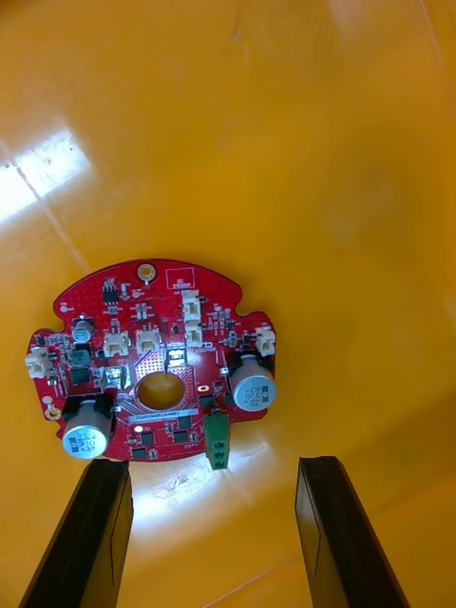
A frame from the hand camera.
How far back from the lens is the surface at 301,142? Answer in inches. 5.4 in
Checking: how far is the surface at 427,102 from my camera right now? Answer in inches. 5.5 in
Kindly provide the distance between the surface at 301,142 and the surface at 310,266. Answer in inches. 1.8 in
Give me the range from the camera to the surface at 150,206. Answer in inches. 5.3 in
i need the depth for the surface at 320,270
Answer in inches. 5.9 in
